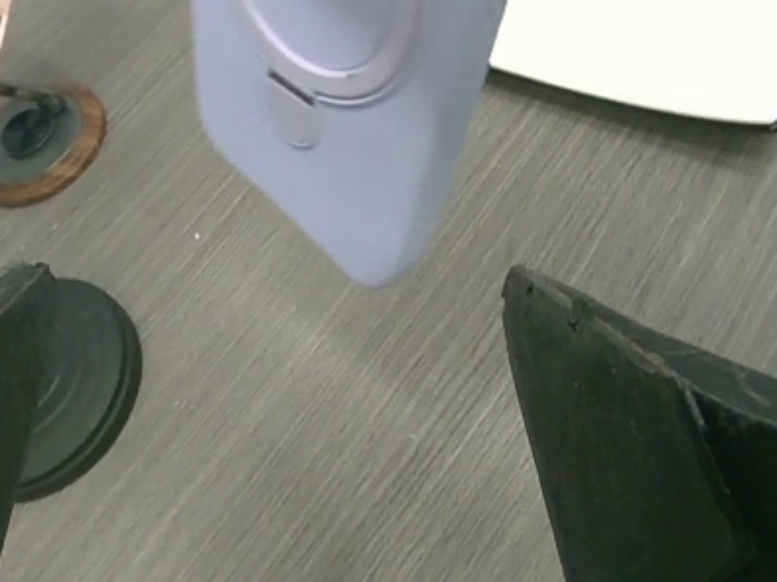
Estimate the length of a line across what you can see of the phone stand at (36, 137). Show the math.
Physical size ≈ 7.0 cm
Edge pixels: (34, 205), (38, 90)
Apparent size = sqrt((38 - 34)^2 + (205 - 90)^2) = 115 px
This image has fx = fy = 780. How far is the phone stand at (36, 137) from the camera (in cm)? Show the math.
Depth = focal length * physical size / apparent size = 780 * 7.0 / 115 = 47.5 cm
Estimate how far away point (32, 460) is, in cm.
34.5
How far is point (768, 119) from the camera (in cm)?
33.3
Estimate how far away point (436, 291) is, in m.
0.357
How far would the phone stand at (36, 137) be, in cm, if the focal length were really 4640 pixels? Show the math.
Depth = focal length * physical size / apparent size = 4640 * 7.0 / 115 = 282.4 cm
